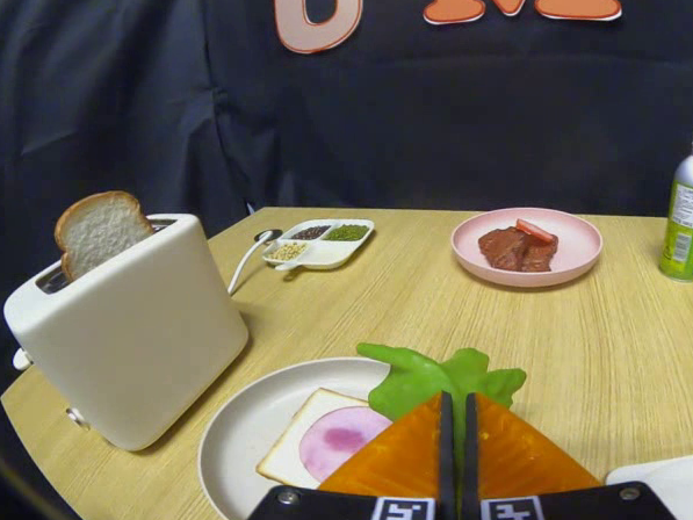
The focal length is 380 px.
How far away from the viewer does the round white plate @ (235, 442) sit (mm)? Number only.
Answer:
265
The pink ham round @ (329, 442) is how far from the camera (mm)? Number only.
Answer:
237
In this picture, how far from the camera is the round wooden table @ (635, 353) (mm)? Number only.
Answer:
268
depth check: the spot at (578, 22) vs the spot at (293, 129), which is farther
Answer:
spot at (293, 129)
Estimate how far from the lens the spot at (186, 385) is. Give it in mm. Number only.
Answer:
322
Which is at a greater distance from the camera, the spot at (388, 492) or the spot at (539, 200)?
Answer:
spot at (539, 200)
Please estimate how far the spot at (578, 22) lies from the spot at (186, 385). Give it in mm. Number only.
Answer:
824
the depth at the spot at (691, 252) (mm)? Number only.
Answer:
307
